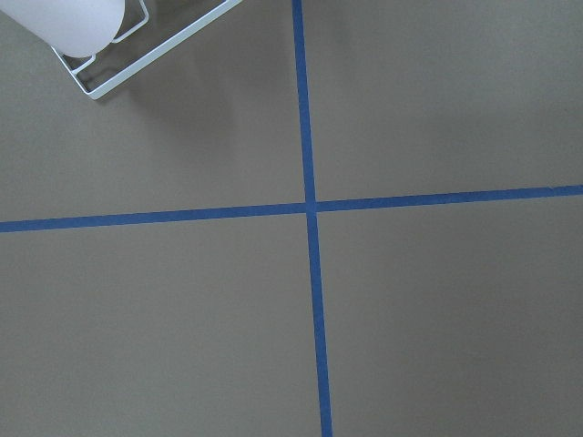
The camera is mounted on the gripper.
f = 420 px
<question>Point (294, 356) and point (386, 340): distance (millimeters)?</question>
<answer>86</answer>
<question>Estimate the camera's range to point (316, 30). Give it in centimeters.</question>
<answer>41.6</answer>
